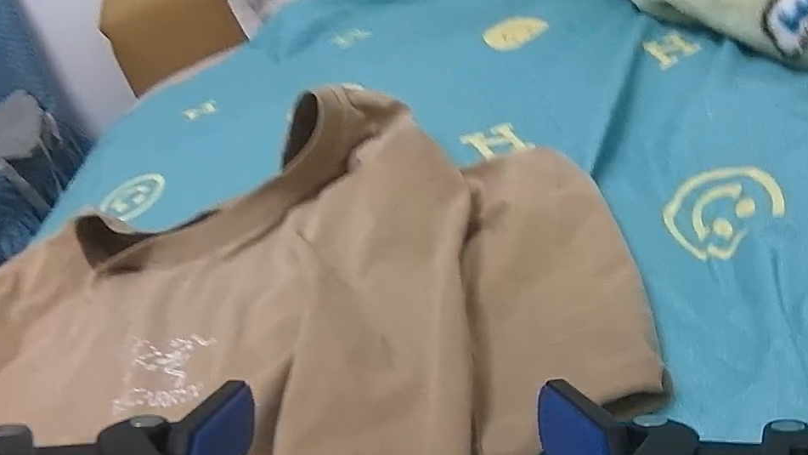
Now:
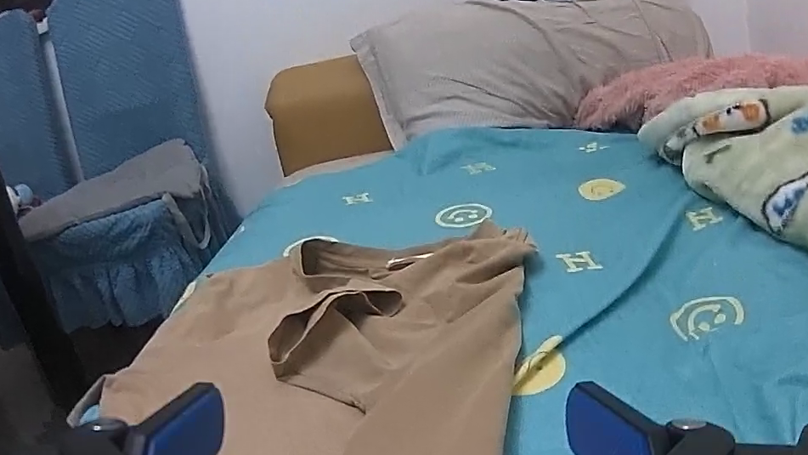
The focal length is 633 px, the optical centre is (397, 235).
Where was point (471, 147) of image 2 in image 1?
[338, 14]
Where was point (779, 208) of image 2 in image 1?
[790, 20]
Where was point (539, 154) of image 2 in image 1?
[427, 5]
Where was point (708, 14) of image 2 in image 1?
out of view
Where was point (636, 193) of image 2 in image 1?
[566, 30]
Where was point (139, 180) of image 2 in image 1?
out of view
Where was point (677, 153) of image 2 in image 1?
out of view
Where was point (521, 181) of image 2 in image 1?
[405, 42]
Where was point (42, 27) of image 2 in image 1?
out of view
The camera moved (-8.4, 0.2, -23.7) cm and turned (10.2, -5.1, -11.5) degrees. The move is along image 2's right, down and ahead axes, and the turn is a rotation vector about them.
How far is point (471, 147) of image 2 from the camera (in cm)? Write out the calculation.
Match in image 1: (338, 14)
Lens distortion: too large to triangulate
Estimated depth ≈ 104.6 cm
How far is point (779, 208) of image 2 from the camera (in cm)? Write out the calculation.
Match in image 1: (790, 20)
Lens distortion: too large to triangulate
Estimated depth ≈ 58.6 cm
